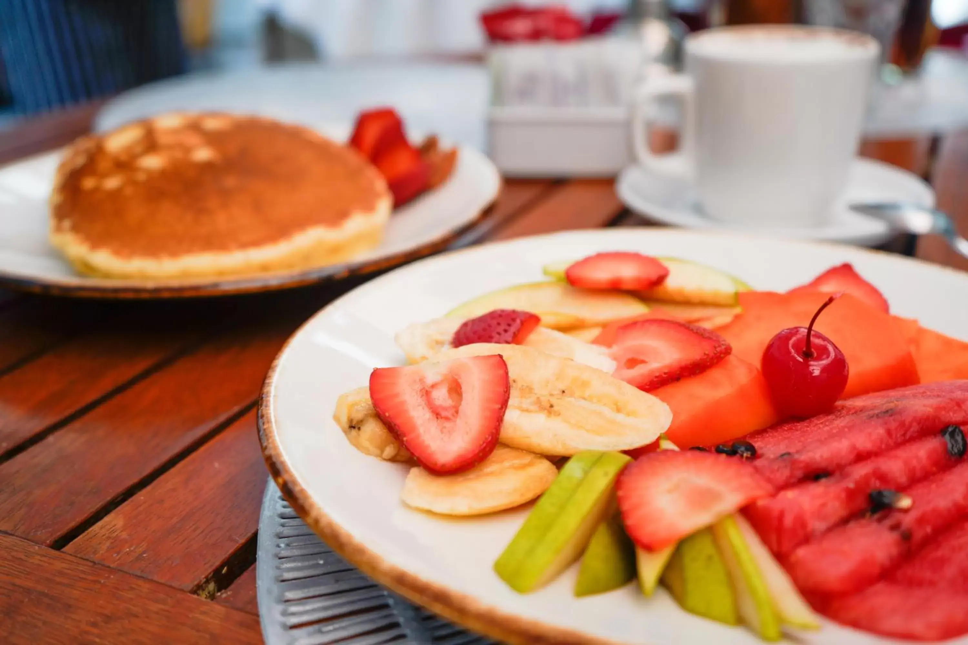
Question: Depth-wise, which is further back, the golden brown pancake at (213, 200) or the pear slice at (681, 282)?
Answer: golden brown pancake

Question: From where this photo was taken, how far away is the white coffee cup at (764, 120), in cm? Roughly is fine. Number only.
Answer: 54

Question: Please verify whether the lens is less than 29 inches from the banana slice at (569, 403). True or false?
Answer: True.

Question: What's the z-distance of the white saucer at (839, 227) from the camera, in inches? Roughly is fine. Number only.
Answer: 21

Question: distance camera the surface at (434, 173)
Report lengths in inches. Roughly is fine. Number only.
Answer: 23

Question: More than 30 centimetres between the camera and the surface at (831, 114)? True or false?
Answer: True.

